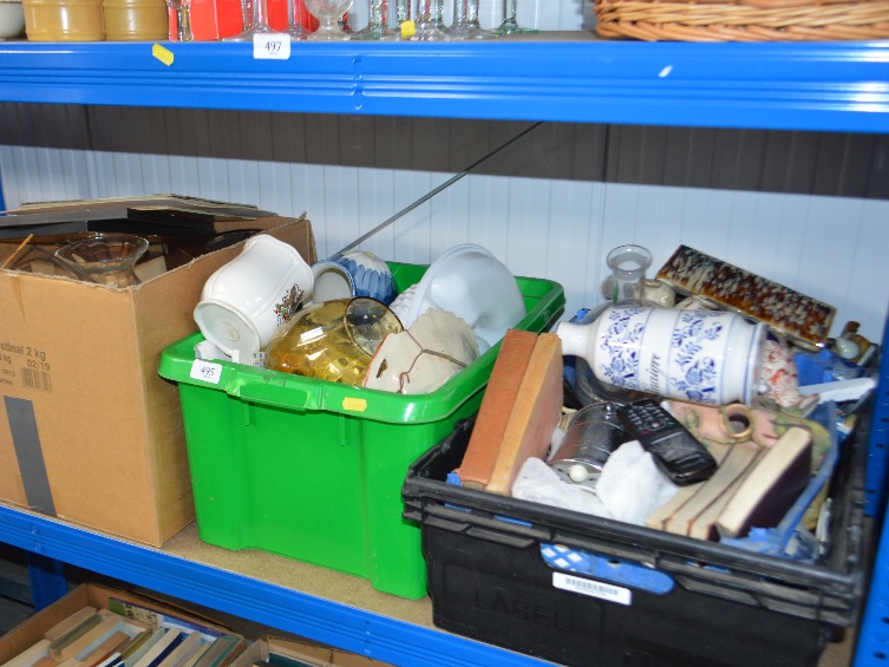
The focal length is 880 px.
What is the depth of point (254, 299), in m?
1.254
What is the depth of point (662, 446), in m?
0.959
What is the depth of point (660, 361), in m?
1.042
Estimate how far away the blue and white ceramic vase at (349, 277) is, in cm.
141.5
